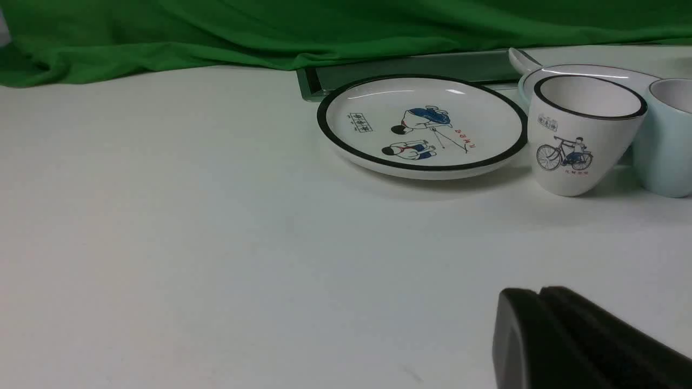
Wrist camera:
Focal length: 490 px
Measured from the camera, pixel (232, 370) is 26.2 cm away.
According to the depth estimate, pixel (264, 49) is 59.7 cm from the camera.
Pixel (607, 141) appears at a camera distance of 34.1 cm.
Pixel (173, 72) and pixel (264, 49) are 11.8 cm apart.
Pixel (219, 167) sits 42.9 cm from the camera.
